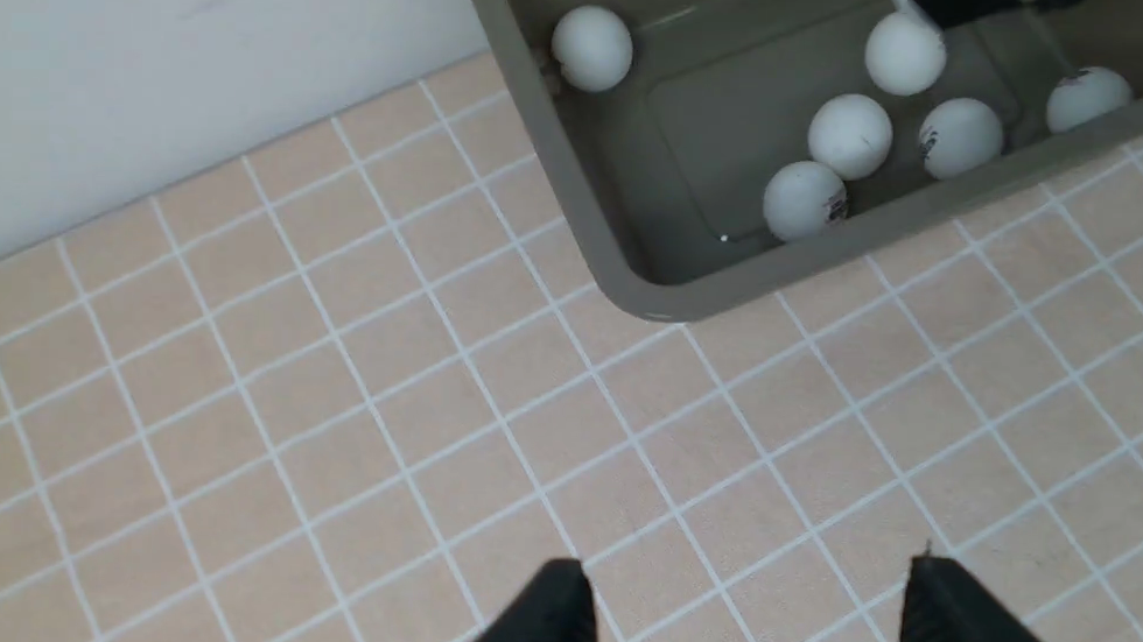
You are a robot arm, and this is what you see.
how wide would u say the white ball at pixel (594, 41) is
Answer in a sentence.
For the white ball at pixel (594, 41), the width is 3.9cm.
